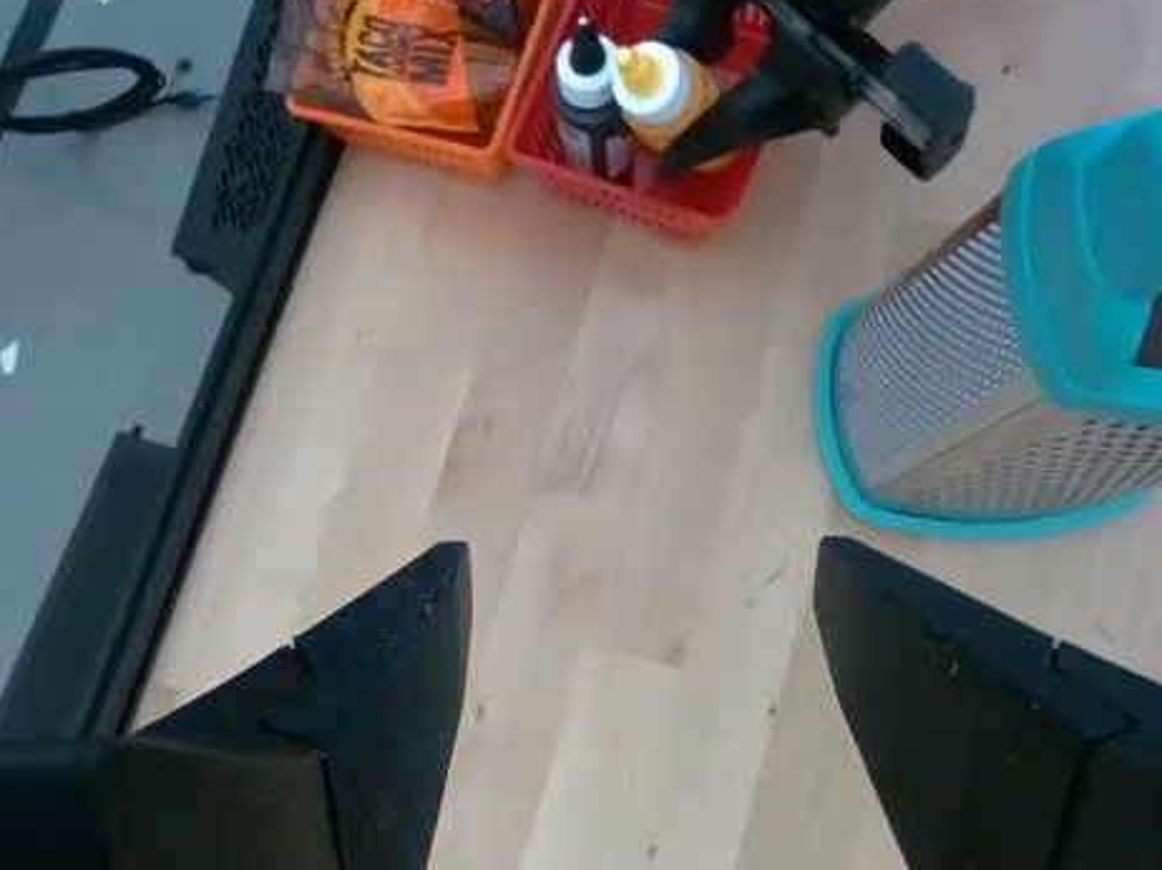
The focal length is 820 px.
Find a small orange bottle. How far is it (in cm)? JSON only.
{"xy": [667, 89], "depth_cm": 33.2}
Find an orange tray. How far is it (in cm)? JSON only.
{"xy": [476, 162], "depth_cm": 39.3}
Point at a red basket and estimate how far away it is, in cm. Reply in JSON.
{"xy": [627, 18], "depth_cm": 44.2}
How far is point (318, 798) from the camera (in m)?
0.058
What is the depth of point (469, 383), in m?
0.419
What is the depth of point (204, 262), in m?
0.758
